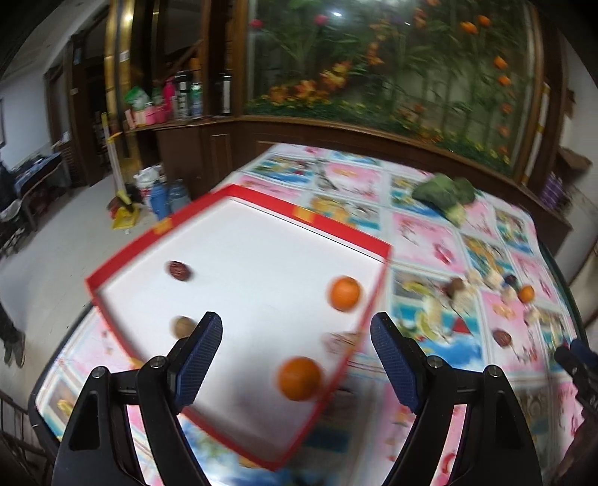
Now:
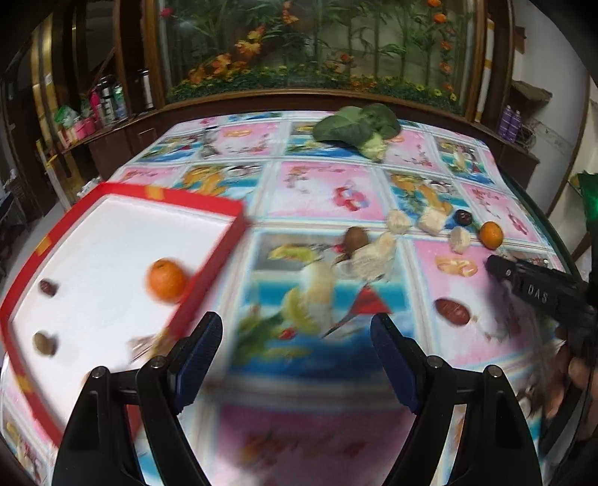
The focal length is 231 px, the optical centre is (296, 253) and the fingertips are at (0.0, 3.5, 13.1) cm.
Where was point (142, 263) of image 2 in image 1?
[303, 275]
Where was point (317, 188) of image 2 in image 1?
[422, 241]
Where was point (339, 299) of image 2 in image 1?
[444, 321]
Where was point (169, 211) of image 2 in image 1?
[315, 234]
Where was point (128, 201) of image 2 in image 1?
[263, 211]
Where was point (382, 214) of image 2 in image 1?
[463, 269]
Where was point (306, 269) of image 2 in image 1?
[425, 300]
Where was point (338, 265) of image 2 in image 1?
[443, 300]
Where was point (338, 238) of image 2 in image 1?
[440, 282]
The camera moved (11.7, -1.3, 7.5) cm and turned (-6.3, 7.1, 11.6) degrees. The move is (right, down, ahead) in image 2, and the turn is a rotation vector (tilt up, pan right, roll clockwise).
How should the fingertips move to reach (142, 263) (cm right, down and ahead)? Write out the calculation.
Same point in image 1: (303, 275)
Lens distortion: too large to triangulate
Depth ≈ 17.2 cm
Right of the camera ≈ -13.7 cm
Down from the camera ≈ 0.9 cm
Offset = (right, down, depth) − fingertips = (-13.7, 0.9, 17.2) − (0.0, 3.5, 13.1) = (-13.7, -2.6, 4.1) cm
Between the fingers? no
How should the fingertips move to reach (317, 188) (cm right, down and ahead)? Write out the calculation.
Same point in image 1: (422, 241)
Lens distortion: too large to triangulate
Depth ≈ 25.5 cm
Right of the camera ≈ 2.4 cm
Down from the camera ≈ -7.4 cm
Offset = (right, down, depth) − fingertips = (2.4, -7.4, 25.5) − (0.0, 3.5, 13.1) = (2.4, -10.9, 12.4) cm
Between the fingers? no
